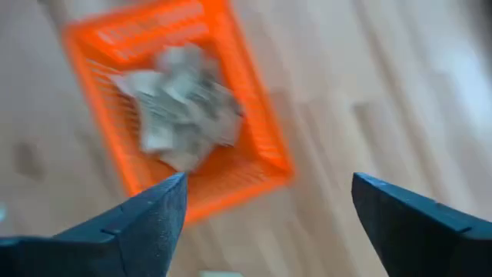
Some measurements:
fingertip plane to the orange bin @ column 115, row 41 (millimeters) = 107
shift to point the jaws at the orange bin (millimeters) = left 113; up 59
